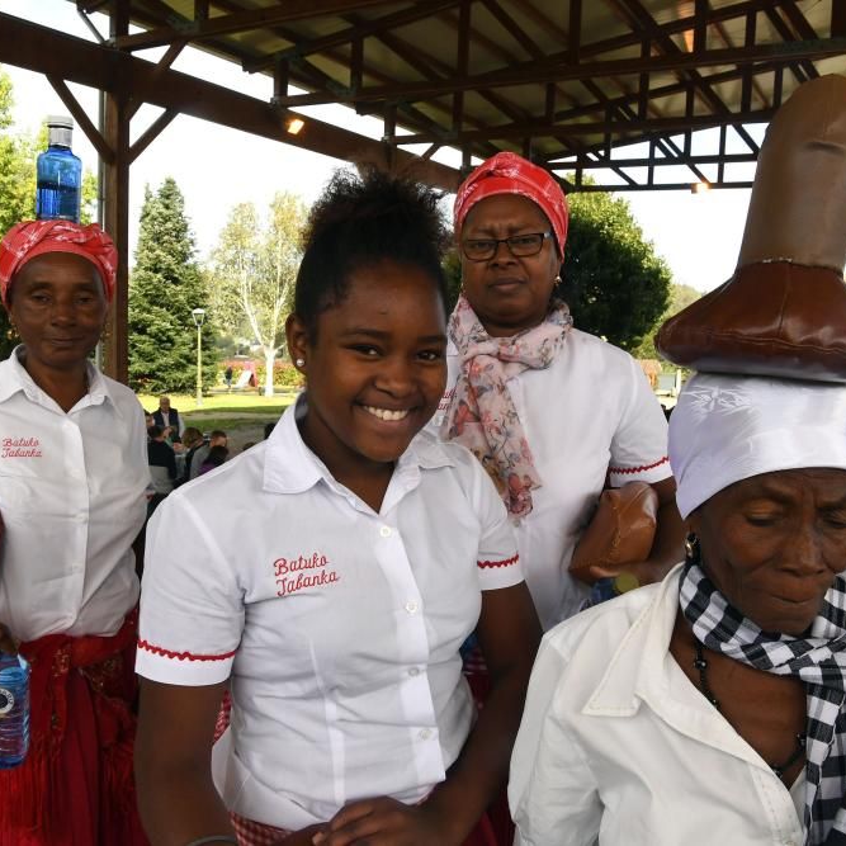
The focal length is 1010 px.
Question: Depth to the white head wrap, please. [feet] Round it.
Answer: 3 ft.

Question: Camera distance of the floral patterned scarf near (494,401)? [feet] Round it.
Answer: 5 ft.

